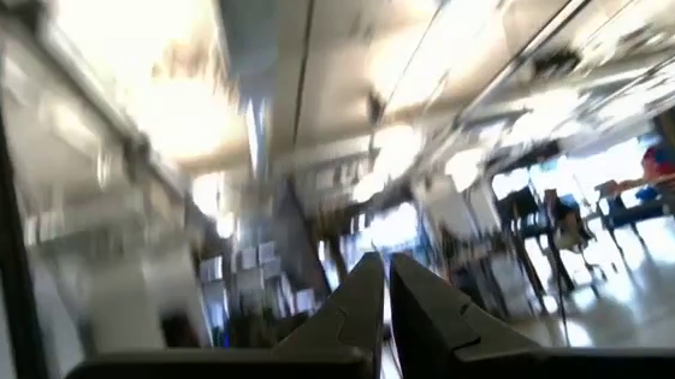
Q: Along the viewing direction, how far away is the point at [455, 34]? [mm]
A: The camera is 3561 millimeters from the point at [455, 34].
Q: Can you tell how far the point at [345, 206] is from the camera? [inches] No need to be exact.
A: Approximately 229 inches.
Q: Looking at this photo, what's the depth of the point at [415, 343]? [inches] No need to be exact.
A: 3 inches or so.
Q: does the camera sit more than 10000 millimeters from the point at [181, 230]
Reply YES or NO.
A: NO
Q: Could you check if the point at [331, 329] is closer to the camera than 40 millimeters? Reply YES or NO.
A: NO
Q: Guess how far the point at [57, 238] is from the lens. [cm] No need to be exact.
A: That's 463 centimeters.
